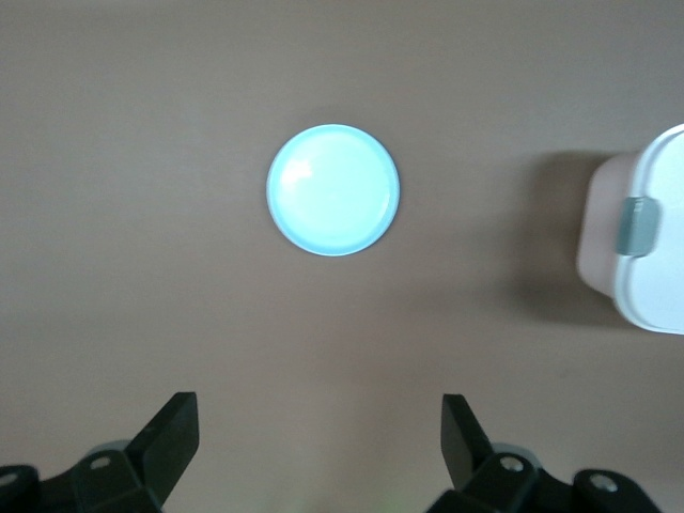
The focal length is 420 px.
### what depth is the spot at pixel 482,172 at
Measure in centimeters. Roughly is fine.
60

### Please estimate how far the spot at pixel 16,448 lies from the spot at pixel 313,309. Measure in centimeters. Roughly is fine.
55

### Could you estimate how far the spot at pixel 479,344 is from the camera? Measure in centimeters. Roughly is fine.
64

